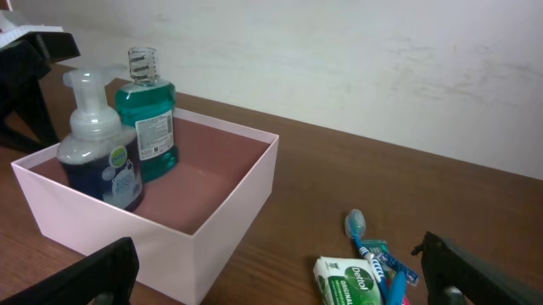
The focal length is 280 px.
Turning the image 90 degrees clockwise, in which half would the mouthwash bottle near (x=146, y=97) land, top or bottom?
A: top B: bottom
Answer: A
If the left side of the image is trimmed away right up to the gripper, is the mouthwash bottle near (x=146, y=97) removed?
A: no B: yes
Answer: B
